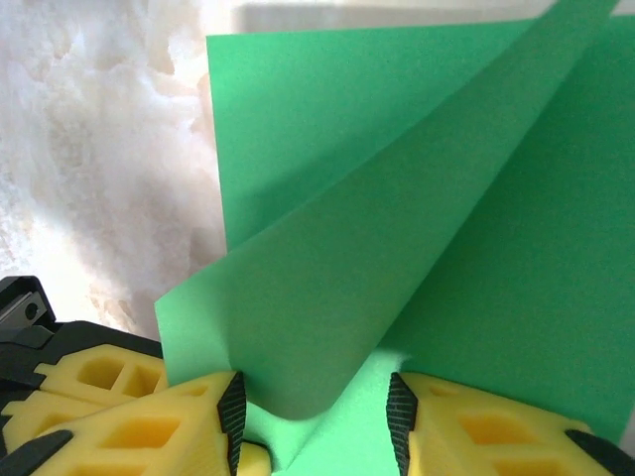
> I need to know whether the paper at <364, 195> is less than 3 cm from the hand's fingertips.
no
